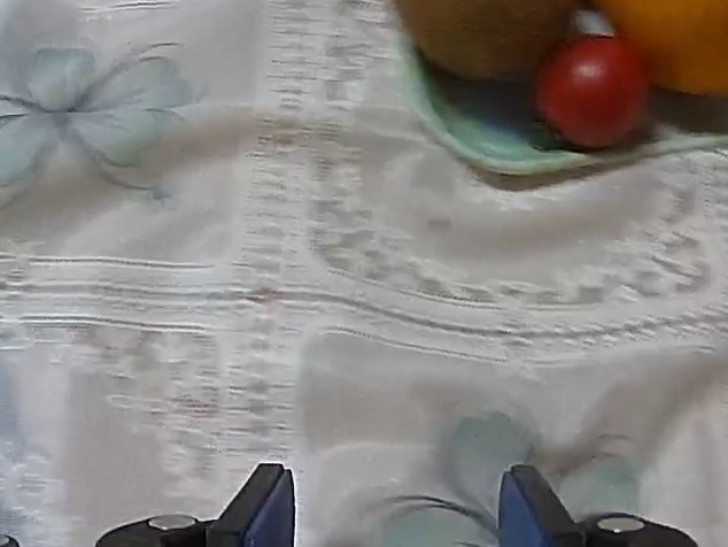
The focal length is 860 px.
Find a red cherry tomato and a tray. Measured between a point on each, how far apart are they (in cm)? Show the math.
Red cherry tomato: at (589, 87), depth ~ 23.3 cm
Tray: at (487, 124), depth ~ 24.7 cm
Offset across the image ~ 2.9 cm
Depth offset = 24.7 - 23.3 = 1.4 cm
Straight-line distance = sqrt(offset across the image**2 + depth offset**2) = sqrt(2.9**2 + 1.4**2) = 3.2 cm
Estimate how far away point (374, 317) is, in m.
0.21
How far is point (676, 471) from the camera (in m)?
0.21
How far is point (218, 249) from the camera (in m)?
0.22
